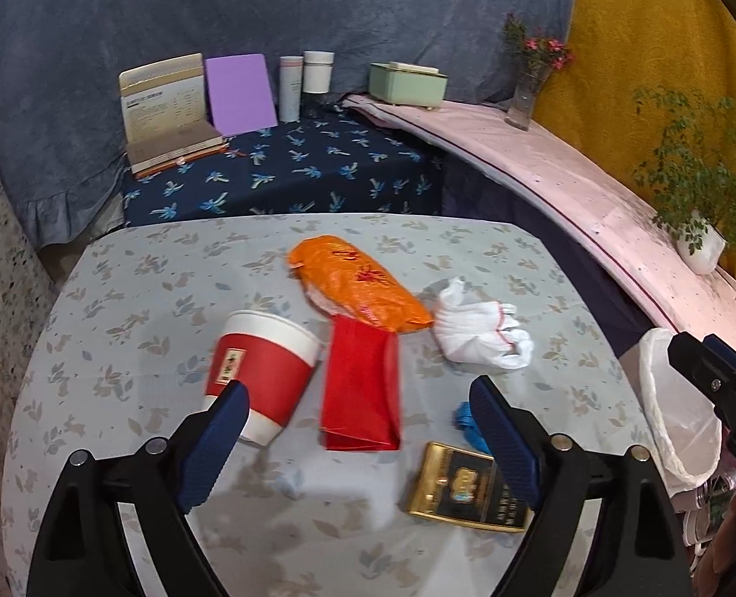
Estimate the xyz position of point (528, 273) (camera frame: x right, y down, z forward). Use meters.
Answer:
(0.208, -0.032, 0.366)

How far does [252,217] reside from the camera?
36.9 cm

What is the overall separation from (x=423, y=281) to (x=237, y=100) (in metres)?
0.664

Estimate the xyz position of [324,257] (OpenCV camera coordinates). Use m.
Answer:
(-0.040, -0.038, 0.284)

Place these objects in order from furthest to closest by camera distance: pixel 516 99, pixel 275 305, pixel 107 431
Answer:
pixel 516 99
pixel 275 305
pixel 107 431

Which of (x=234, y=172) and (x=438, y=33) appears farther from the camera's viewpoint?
(x=438, y=33)

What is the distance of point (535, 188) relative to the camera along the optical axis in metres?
0.481

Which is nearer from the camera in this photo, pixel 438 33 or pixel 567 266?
pixel 567 266

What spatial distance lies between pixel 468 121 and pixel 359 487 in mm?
917

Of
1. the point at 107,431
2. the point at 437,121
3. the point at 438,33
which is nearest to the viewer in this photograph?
the point at 107,431

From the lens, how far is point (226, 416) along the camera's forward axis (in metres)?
0.086

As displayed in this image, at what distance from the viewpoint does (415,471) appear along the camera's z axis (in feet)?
0.640

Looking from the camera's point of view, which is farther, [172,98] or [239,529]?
[172,98]

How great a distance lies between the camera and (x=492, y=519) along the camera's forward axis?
0.161 meters

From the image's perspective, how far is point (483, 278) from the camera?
34.2cm

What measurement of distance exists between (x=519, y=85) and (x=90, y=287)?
1271 millimetres

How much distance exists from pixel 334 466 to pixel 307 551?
0.066 meters

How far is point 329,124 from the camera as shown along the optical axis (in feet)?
2.457

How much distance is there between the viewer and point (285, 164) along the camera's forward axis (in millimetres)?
543

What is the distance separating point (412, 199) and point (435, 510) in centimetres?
70.9

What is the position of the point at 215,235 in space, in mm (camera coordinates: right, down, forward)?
(-183, -75, 338)

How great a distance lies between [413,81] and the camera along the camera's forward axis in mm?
668

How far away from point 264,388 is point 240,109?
2.359 ft
